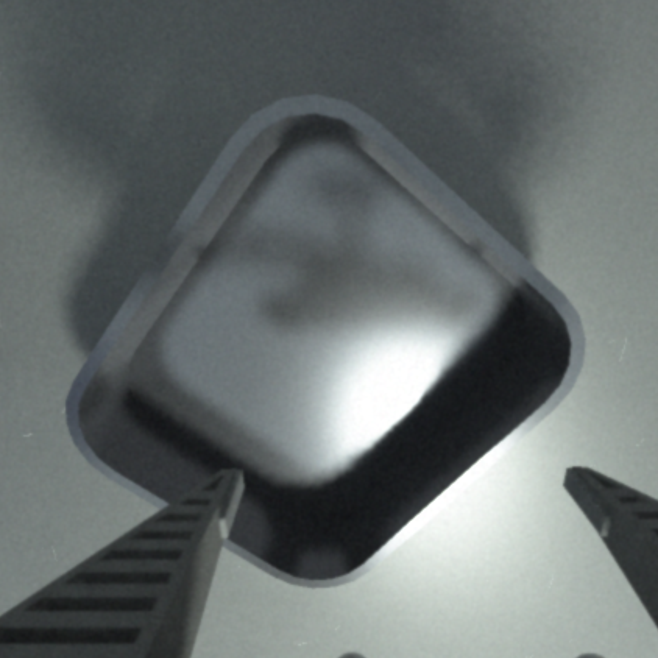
Distance the end effector must still advance to draw level with the spot at pixel (580, 649)? No need to be exact. Answer in a sentence.
Answer:
Projected onto the approach axis, the distance from the fingertips to the spot at pixel (580, 649) comes to 0.07 m.
Which way, and how far, should the hand shift sideways to be centered on the spot at pixel (580, 649)? No need to be exact. Answer in a sentence.
Answer:
For the fingers to line up with the spot at pixel (580, 649), the hand should shift 0.14 m to the right.
In this camera frame, is the spot at pixel (580, 649) above or below where the gripper is pointing, i.e. should it move up or down? Answer in a sentence.
Answer:
In the wrist camera frame, the gripper points at the spot at pixel (580, 649) by going down.
gap between jaw tips and the tray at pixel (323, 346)? No need to be exact. Answer in a sentence.
Answer:
The Euclidean distance from the gripper fingertips to the tray is 0.08 m.
